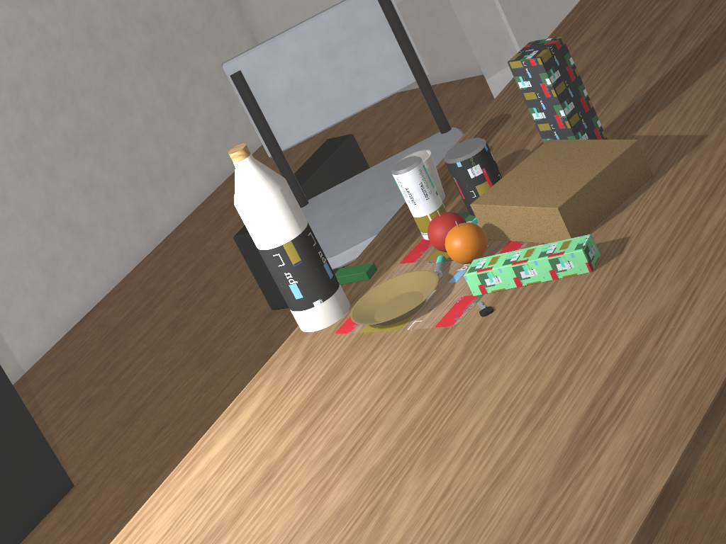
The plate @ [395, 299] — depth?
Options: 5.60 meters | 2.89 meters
2.89 meters
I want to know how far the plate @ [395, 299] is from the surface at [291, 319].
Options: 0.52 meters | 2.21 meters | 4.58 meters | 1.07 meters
2.21 meters
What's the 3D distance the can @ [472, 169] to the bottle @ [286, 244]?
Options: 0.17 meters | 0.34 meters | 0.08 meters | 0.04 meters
0.34 meters
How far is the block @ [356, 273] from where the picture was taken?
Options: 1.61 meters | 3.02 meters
3.02 meters
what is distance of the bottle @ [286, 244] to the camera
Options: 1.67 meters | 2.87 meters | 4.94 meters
2.87 meters
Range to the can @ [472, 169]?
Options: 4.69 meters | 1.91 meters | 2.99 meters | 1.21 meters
2.99 meters
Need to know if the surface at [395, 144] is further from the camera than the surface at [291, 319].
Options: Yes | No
Yes
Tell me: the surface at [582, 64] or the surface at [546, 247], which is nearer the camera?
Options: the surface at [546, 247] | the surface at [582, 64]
the surface at [546, 247]
